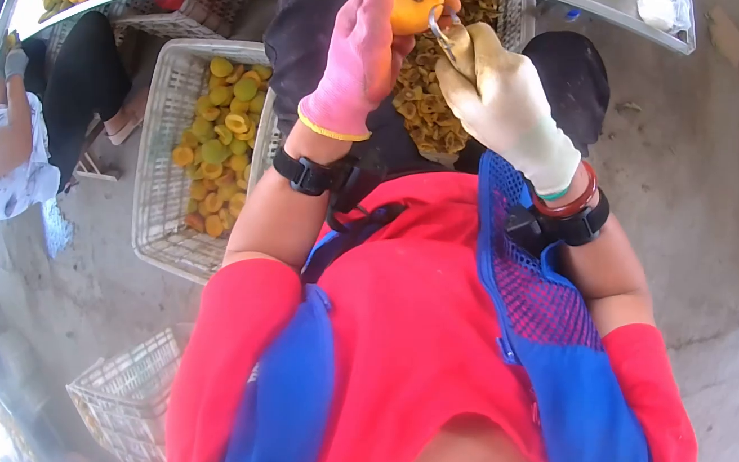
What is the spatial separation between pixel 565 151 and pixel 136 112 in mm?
1213

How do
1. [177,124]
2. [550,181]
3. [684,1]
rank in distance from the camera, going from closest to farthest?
[550,181] < [684,1] < [177,124]

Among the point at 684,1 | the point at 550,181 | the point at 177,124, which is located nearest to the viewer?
the point at 550,181

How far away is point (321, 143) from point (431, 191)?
6.24 inches

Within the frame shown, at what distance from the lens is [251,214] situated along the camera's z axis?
34.3cm

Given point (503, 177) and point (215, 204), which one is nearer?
point (503, 177)

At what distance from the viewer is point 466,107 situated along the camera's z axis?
0.813ft

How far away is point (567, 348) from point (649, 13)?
594mm

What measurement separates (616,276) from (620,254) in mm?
24

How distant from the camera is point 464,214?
35.1cm

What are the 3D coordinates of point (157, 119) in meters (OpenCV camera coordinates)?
(-0.536, -0.259, 0.706)

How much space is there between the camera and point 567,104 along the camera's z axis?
43.4 centimetres

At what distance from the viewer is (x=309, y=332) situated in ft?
0.698

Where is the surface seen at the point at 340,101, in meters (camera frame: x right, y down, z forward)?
(-0.026, -0.105, 0.270)

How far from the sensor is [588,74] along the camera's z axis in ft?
1.374

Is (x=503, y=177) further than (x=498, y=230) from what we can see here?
Yes

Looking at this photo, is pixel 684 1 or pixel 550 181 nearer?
pixel 550 181

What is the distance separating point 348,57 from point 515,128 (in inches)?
5.58

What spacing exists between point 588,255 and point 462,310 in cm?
15.1

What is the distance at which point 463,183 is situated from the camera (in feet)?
1.368

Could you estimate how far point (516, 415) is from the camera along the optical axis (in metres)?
0.169

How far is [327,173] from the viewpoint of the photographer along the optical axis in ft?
1.099

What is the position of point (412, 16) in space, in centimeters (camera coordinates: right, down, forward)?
(2.7, -16.6, 22.9)
